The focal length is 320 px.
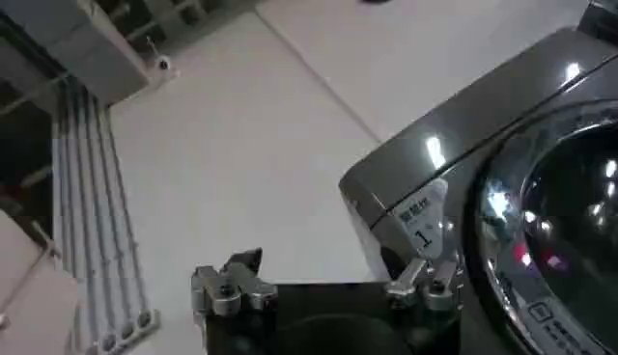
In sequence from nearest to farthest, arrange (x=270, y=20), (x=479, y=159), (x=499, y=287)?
(x=499, y=287) → (x=479, y=159) → (x=270, y=20)

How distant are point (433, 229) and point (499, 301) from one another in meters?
0.155

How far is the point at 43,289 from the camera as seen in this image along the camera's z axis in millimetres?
1058

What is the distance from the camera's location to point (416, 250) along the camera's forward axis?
22.59 inches

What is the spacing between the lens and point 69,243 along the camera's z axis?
5.957 feet

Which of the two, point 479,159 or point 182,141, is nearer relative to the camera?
point 479,159

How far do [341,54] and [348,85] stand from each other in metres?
0.299

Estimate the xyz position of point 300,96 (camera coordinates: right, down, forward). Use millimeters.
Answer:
(-56, -516, 1945)

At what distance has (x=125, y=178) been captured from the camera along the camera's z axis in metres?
1.978

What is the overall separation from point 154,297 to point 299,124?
115.2 centimetres

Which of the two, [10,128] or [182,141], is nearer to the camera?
[182,141]

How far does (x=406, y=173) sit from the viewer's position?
2.118 feet

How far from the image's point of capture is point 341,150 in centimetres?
165.1

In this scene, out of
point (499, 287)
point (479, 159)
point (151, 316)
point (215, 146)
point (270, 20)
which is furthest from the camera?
point (270, 20)

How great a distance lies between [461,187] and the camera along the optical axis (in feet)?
1.985

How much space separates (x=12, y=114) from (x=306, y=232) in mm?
2771

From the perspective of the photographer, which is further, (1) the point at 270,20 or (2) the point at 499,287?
(1) the point at 270,20

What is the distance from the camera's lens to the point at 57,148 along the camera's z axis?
2.336 metres

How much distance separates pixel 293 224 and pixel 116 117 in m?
1.744

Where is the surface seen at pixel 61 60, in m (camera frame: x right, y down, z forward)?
(-1.715, -0.838, 2.181)

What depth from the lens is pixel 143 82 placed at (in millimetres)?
2472

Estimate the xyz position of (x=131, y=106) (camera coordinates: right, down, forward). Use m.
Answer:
(-1.334, -0.562, 2.373)

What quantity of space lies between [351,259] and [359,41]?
4.773ft
